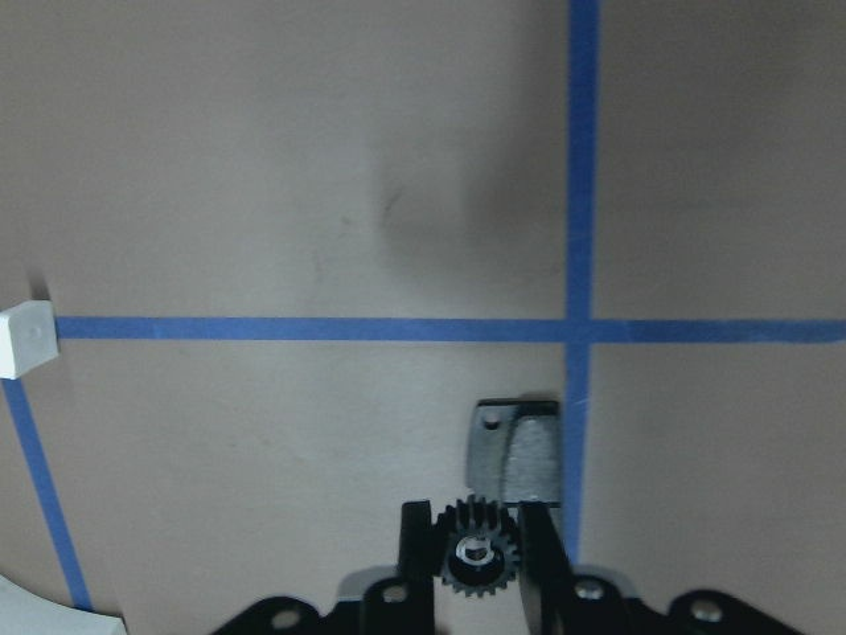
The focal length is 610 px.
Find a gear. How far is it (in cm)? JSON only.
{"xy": [480, 532], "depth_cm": 14.3}
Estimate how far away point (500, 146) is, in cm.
21.8
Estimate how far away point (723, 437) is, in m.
0.255
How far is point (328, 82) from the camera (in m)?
0.214
